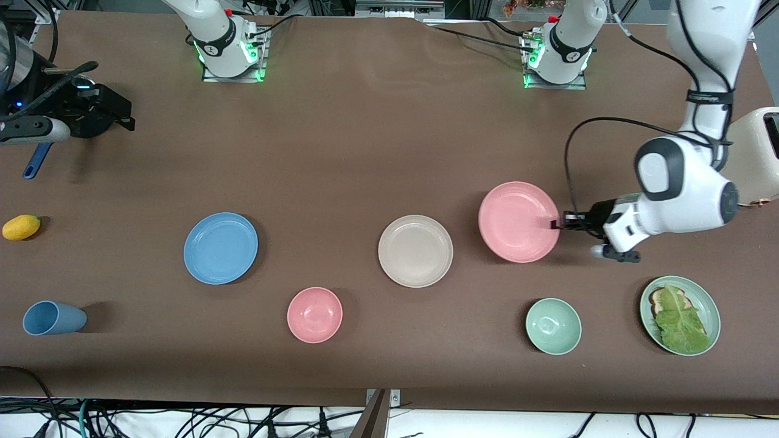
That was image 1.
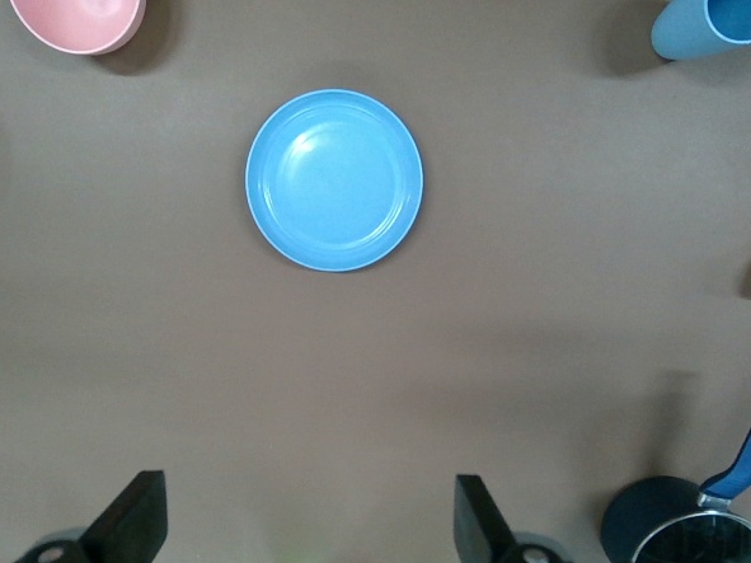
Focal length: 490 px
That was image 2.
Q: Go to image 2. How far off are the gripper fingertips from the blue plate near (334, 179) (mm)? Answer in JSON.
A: {"result_mm": 449}
